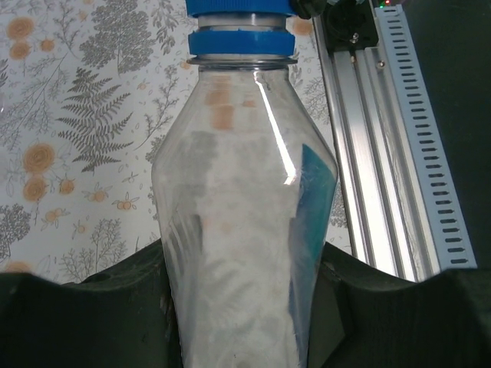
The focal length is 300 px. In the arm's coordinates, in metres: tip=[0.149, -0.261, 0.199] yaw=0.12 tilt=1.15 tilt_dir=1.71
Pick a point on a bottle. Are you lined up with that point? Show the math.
Bottle: pixel (242, 192)
Going straight down, the gripper lands at: (245, 222)
Error right in the picture ≈ 0.003 m
Error up in the picture ≈ -0.005 m (measured parallel to the ground, though from here the point appears above the landing spot)
Picture right, in the arm's axes = (cos(yaw), sin(yaw)) = (cos(0.12), sin(0.12)) = (0.993, 0.120)
Picture up, in the arm's axes = (-sin(yaw), cos(yaw)) = (-0.120, 0.993)
Move = error right × picture right + error up × picture up = 0.003 × (0.993, 0.120) + (-0.005) × (-0.120, 0.993) = (0.004, -0.005) m
Goal = tip + move = (0.149, -0.261) + (0.004, -0.005) = (0.153, -0.266) m
Distance to move = √(0.004² + (-0.005)²) = 0.006 m
Lined up (within 0.02 m)? 0.006 < 0.02, so yes
